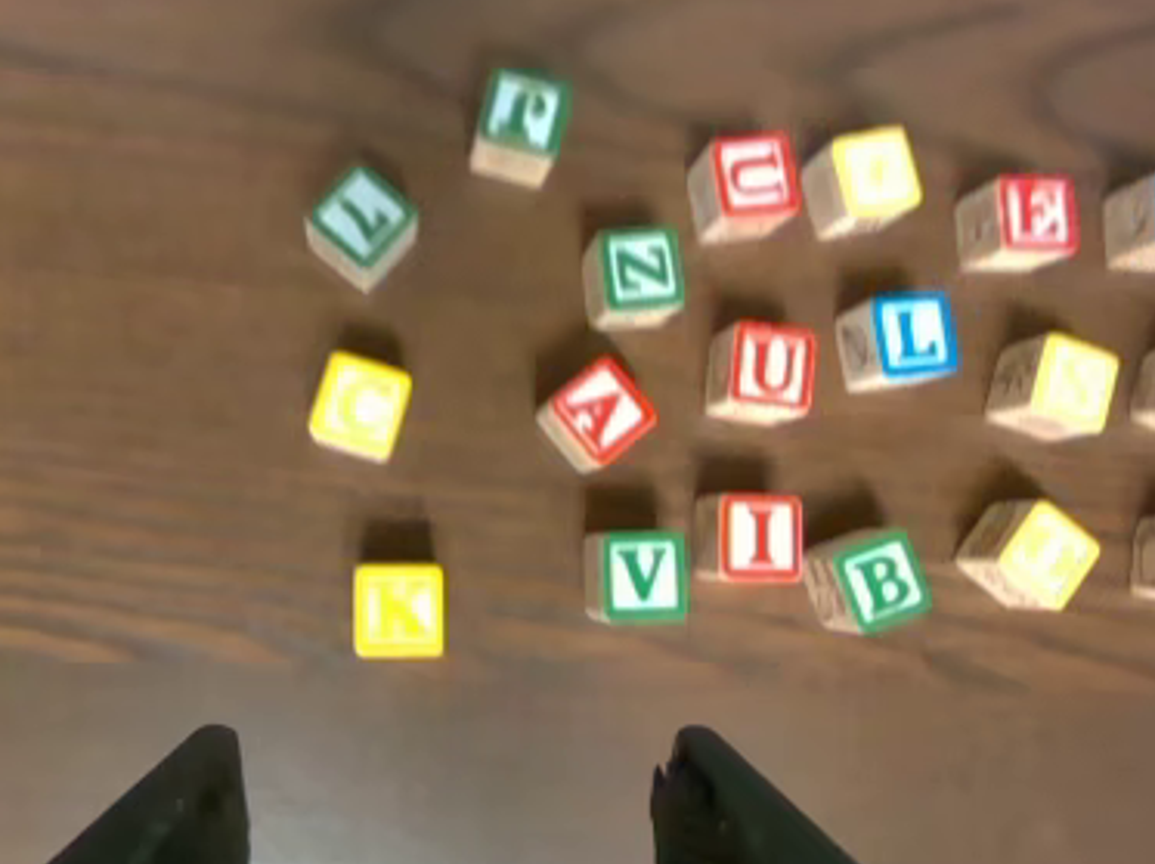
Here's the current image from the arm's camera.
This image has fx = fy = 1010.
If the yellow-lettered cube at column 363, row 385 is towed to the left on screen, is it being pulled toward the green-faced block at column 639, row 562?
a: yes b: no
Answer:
b
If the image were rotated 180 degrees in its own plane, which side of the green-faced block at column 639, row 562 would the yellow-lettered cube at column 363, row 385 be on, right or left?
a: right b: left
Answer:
a
